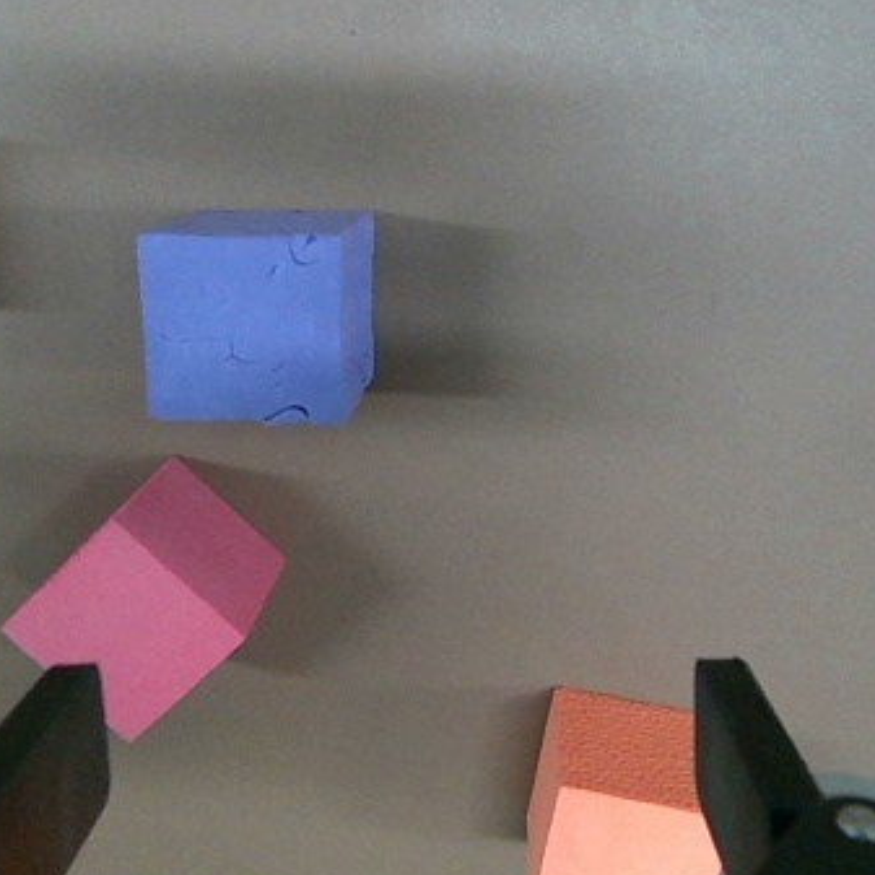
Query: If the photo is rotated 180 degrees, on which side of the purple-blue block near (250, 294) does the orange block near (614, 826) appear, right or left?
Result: left
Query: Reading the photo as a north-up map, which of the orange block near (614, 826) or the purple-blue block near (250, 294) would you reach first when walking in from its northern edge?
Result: the purple-blue block
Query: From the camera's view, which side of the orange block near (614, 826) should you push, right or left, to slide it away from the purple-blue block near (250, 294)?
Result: left
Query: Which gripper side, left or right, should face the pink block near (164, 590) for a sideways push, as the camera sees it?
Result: left
